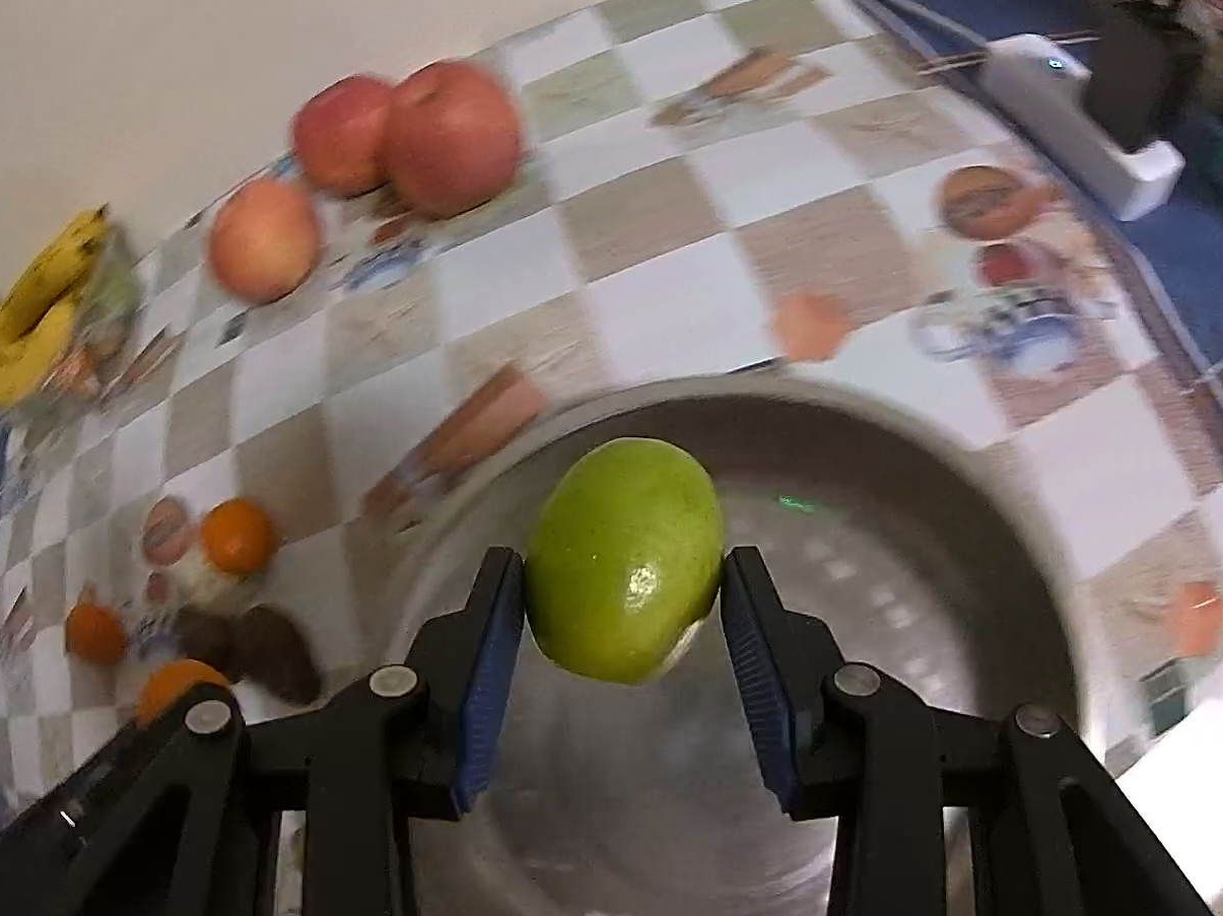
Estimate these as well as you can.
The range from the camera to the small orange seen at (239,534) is 22.7cm.
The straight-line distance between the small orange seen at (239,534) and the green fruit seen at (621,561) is 20.4cm.
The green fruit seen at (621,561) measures 3.6cm across.
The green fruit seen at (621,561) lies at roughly 10.5cm from the camera.
